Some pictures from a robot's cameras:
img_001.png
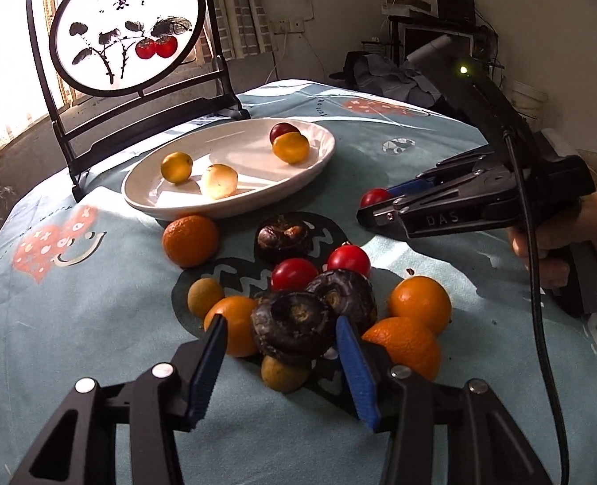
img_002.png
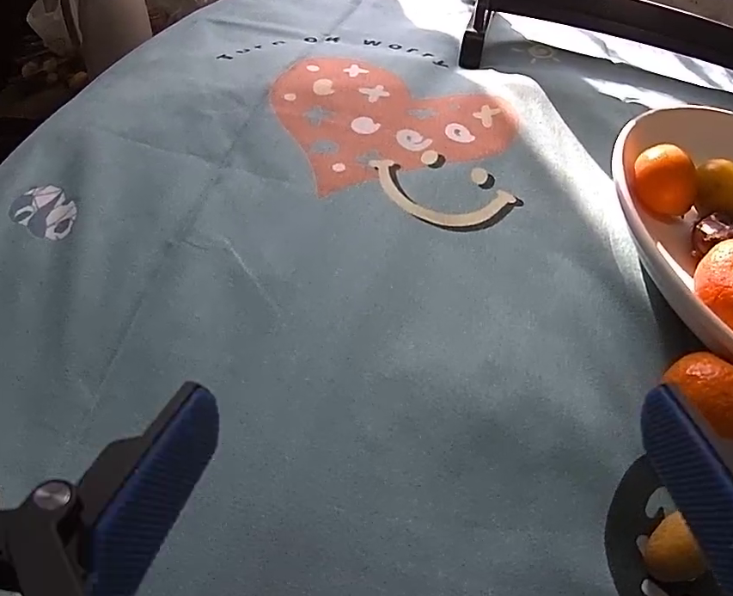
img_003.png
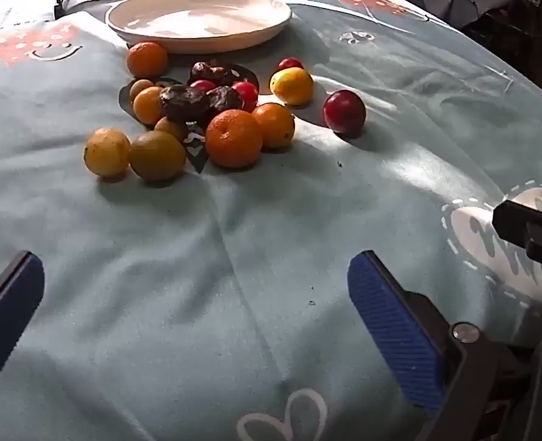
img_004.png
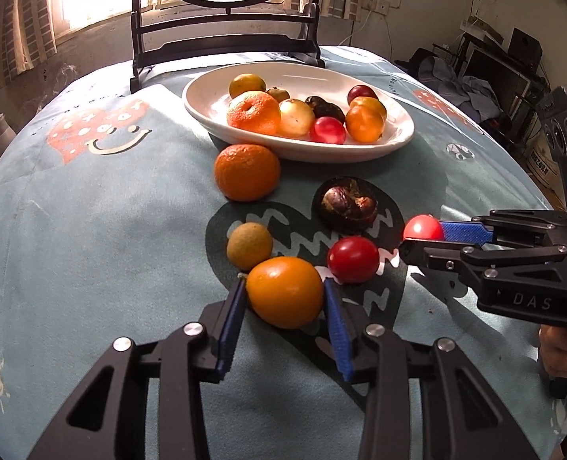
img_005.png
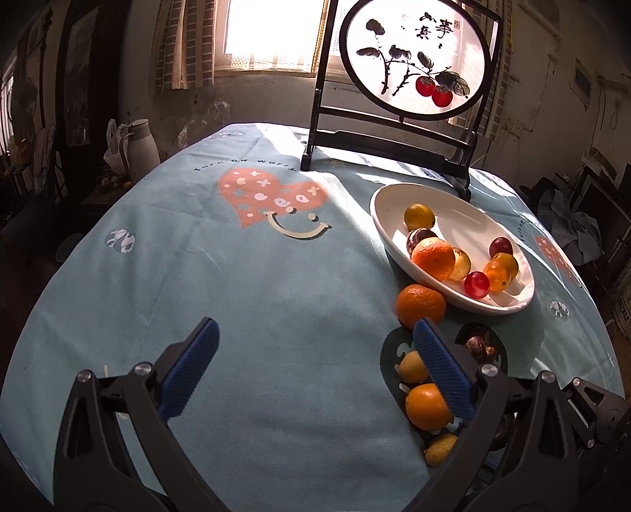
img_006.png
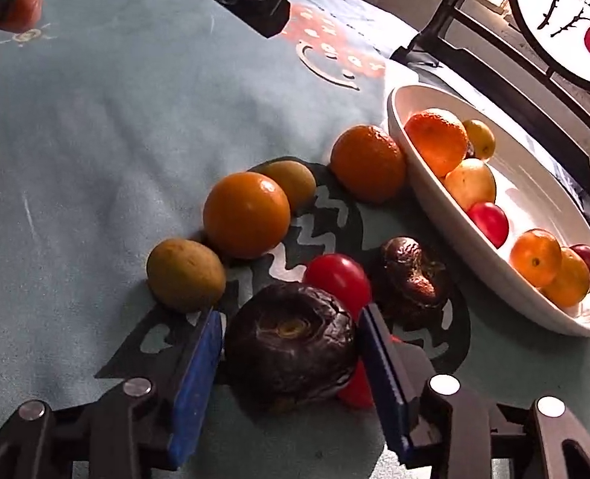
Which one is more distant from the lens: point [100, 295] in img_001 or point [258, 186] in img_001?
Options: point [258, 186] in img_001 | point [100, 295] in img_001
point [258, 186] in img_001
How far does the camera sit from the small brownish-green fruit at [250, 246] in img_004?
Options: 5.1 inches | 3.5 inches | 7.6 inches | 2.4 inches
5.1 inches
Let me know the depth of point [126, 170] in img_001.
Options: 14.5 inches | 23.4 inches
14.5 inches
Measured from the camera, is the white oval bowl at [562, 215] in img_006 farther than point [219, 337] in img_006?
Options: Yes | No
Yes
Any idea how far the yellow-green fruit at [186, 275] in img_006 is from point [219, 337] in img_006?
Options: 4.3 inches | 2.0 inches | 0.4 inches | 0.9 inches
0.9 inches
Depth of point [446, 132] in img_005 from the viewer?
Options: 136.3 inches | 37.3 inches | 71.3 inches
37.3 inches
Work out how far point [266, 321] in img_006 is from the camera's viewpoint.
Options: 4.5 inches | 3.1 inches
4.5 inches
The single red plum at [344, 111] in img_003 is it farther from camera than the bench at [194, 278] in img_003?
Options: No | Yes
Yes
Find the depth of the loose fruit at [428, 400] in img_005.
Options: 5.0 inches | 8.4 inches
5.0 inches
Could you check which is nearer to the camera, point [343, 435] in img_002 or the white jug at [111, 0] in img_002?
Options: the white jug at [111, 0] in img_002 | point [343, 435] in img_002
point [343, 435] in img_002
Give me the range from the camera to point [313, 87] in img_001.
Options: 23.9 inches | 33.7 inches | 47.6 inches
23.9 inches
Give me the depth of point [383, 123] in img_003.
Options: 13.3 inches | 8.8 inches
13.3 inches
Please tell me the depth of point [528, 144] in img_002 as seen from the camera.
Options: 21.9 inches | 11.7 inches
11.7 inches
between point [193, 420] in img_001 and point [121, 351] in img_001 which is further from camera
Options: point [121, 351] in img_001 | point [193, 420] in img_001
point [121, 351] in img_001
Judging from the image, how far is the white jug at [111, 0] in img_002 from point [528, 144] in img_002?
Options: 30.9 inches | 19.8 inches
30.9 inches
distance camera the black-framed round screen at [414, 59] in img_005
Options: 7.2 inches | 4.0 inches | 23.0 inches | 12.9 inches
12.9 inches
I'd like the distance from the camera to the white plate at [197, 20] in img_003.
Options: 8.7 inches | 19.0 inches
19.0 inches
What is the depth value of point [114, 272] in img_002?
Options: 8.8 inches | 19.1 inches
8.8 inches
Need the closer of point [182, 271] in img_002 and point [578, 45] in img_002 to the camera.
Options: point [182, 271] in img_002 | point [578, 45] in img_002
point [182, 271] in img_002
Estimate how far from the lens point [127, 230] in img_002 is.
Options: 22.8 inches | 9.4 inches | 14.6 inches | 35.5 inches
9.4 inches
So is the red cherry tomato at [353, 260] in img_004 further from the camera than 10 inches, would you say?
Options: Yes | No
No
